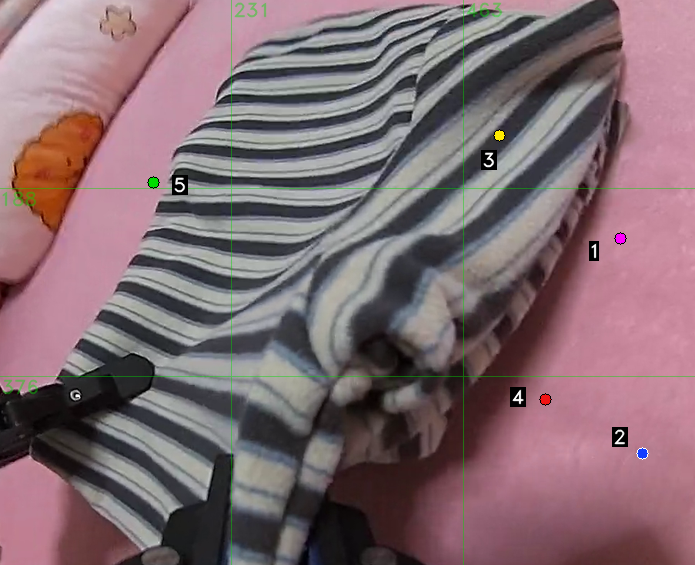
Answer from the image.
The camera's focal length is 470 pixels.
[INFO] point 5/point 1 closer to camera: Point 1.
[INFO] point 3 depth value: 12cm.
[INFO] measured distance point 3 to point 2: 9cm.
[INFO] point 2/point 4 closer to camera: Point 2.
